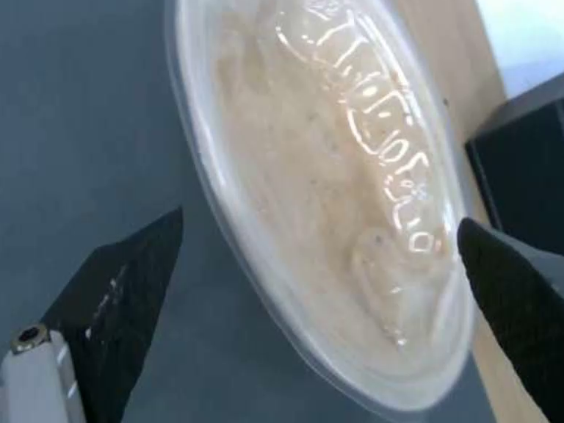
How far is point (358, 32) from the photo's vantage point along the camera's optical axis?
0.217 meters

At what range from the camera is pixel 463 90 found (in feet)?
1.357

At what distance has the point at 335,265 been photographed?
0.693ft

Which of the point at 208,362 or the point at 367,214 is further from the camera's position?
the point at 367,214

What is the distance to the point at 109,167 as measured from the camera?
180 mm

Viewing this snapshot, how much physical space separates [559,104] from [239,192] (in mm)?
316

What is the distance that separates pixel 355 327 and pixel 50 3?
0.638 feet

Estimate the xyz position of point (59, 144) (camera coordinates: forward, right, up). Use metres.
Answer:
(0.170, -0.104, 0.023)

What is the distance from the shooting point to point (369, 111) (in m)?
0.226

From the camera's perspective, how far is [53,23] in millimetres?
178

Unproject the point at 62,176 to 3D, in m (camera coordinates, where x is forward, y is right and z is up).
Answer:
(0.168, -0.102, 0.012)

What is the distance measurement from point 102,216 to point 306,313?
10.4 centimetres

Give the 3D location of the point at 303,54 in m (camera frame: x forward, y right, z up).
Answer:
(0.212, 0.013, 0.069)

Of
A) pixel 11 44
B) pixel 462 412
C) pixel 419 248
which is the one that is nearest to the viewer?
pixel 11 44

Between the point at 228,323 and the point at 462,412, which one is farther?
the point at 462,412

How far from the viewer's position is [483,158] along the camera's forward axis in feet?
1.197

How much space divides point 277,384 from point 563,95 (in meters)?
0.317

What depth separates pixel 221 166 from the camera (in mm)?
146

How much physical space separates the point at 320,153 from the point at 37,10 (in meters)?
0.154

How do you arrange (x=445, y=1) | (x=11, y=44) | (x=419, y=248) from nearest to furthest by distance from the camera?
(x=11, y=44)
(x=419, y=248)
(x=445, y=1)

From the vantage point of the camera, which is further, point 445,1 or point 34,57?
point 445,1

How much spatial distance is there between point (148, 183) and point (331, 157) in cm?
10.6

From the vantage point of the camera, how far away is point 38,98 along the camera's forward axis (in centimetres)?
16.9
